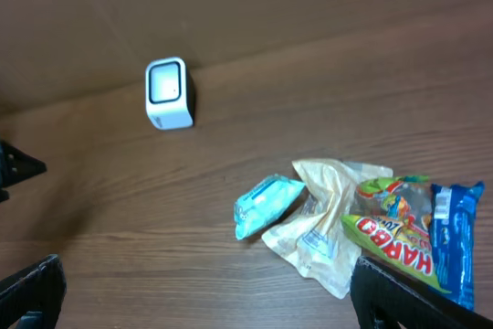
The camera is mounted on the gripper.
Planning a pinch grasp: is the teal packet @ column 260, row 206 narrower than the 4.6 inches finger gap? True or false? true
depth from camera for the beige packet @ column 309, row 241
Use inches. about 16.3 inches
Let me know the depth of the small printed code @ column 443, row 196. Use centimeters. about 39.2 centimeters
